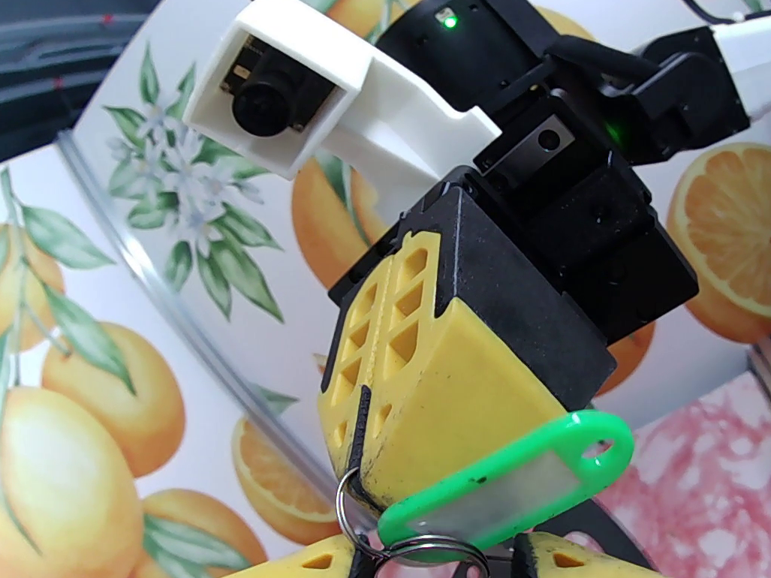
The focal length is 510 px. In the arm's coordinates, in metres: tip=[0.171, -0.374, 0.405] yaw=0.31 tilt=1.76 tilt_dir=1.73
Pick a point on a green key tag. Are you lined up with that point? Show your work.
Green key tag: pixel (546, 471)
Going straight down, the gripper lands at: (414, 538)
Gap right in the image ≈ 0.030 m
Gap up in the image ≈ -0.008 m (as if seen from straight overhead; perspective puts the point's pixel above the landing spot)
Image right, in the arm's axes = (cos(yaw), sin(yaw)) = (cos(0.31), sin(0.31)) = (0.952, 0.305)
Image up, in the arm's axes = (-sin(yaw), cos(yaw)) = (-0.305, 0.952)
Move = gap right × image right + gap up × image up = 0.030 × (0.952, 0.305) + (-0.008) × (-0.305, 0.952) = (0.031, 0.002) m
New position = tip + move = (0.171, -0.374) + (0.031, 0.002) = (0.202, -0.372) m
Distance to move = √(0.031² + 0.002²) = 0.031 m
Lined up (within 0.02 m)? 0.031 ≥ 0.02, so no
